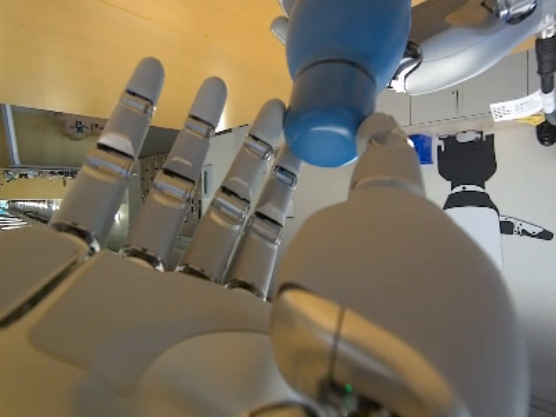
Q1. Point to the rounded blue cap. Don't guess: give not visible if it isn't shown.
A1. (x=329, y=122)

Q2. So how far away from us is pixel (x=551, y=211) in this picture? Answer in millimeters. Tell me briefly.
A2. 3982 millimetres.

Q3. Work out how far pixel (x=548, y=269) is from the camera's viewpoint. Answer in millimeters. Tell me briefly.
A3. Close to 4026 millimetres.

